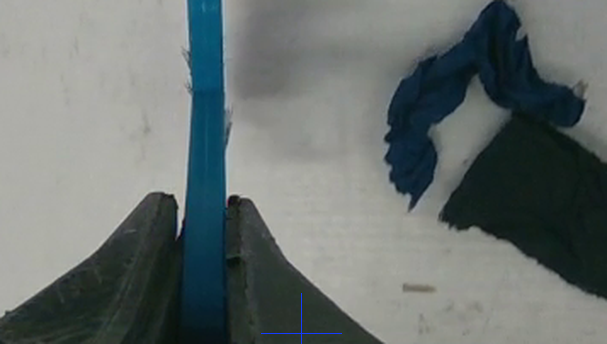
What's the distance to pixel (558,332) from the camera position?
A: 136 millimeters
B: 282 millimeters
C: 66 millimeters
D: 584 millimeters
B

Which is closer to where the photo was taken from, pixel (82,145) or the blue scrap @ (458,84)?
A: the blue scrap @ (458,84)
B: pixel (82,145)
A

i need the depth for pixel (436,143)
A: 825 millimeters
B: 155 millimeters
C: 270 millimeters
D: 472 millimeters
C

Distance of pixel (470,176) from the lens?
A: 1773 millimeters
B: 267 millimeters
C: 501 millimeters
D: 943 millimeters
B

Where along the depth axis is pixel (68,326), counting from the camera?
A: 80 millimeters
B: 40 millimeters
A

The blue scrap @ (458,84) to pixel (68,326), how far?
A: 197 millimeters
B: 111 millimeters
A

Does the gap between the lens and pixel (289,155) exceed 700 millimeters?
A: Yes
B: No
B

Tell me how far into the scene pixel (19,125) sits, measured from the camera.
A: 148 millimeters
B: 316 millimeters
B

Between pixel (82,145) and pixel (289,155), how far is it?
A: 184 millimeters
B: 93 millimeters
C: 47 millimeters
B

